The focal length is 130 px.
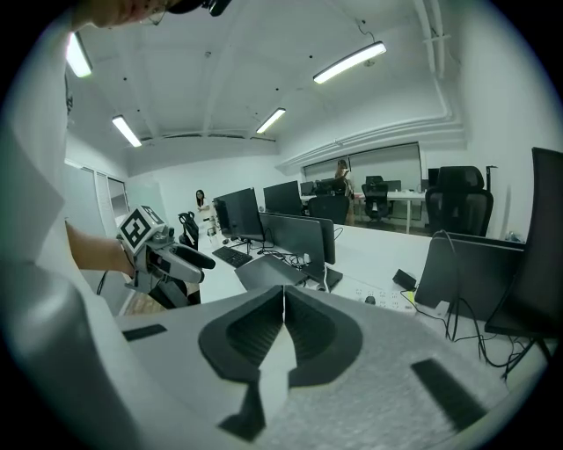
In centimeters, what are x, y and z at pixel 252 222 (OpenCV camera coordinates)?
(-21.8, 0.9, 92.7)

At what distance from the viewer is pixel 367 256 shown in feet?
2.154

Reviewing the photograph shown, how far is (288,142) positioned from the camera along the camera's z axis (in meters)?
4.625

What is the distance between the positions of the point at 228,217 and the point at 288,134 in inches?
184.49

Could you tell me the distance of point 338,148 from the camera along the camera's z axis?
3.252 m

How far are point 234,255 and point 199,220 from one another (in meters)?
3.574

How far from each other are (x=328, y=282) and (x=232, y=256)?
0.725m

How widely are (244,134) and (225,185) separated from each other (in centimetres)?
210.0

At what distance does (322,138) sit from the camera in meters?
3.469

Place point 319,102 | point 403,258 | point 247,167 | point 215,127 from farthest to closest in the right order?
point 247,167
point 215,127
point 319,102
point 403,258

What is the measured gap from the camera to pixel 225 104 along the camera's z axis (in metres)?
2.516

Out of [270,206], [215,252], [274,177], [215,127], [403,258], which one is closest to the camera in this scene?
[403,258]

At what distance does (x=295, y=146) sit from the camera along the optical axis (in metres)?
4.445

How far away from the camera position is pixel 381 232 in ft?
2.873

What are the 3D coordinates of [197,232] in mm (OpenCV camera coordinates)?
(-1383, 178, 1941)

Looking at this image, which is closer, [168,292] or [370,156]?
[168,292]

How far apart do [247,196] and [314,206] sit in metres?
1.047

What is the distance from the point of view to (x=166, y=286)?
2.136 feet

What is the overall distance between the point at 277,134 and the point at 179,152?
3.719m

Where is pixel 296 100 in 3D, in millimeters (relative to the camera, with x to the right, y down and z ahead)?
(347, -3176, 2769)

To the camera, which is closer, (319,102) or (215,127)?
(319,102)

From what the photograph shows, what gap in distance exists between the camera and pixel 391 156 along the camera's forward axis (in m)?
2.427

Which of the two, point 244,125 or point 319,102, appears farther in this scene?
point 244,125
